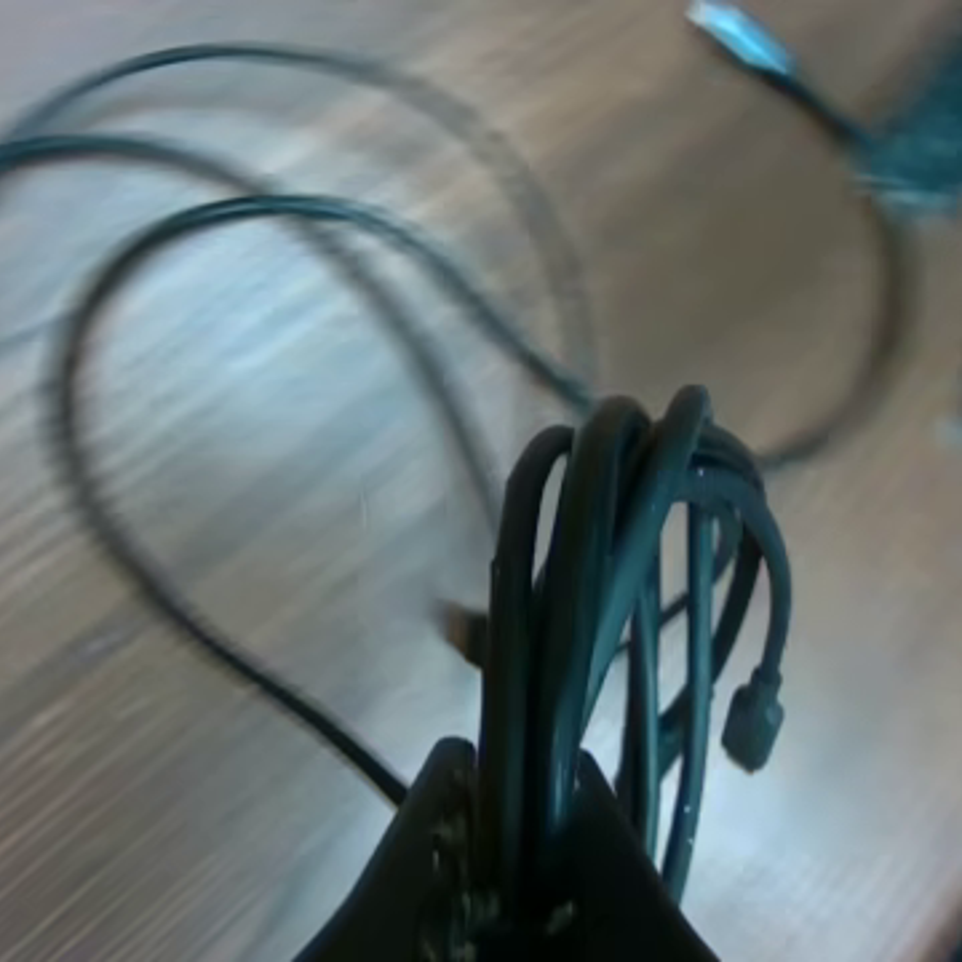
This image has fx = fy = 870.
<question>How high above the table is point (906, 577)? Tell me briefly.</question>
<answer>Relative to the table, the height of point (906, 577) is 0.0 centimeters.</answer>
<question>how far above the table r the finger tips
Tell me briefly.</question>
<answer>To bring its tips level with the table, the hand must descend 17.0 centimeters.</answer>
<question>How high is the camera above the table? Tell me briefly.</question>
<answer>The lens's height over the table is 26.0 centimeters.</answer>
